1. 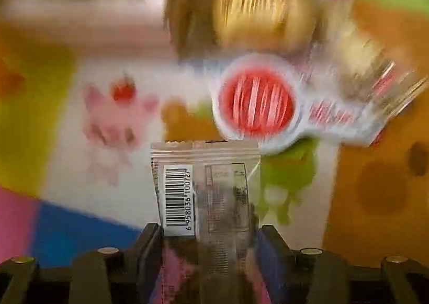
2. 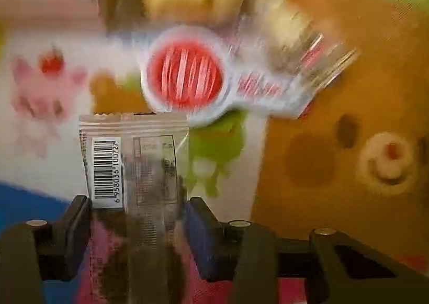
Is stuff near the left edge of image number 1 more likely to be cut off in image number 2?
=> yes
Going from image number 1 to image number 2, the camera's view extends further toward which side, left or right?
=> right
